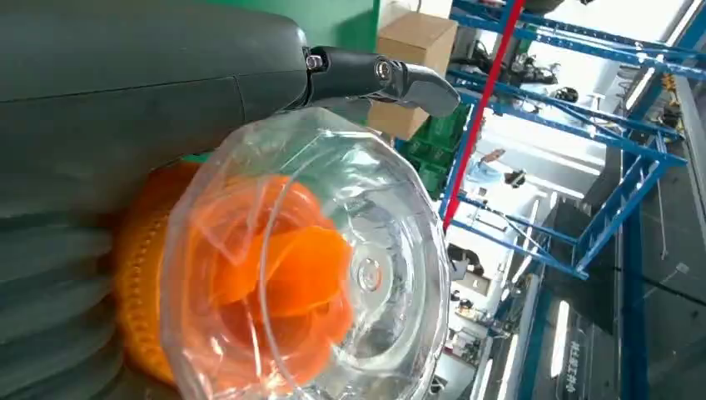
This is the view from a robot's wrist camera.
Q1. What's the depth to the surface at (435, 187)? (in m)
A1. 3.22 meters

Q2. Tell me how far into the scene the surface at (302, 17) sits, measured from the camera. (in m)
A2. 0.51 meters

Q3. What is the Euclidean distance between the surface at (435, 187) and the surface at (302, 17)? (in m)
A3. 2.82 meters

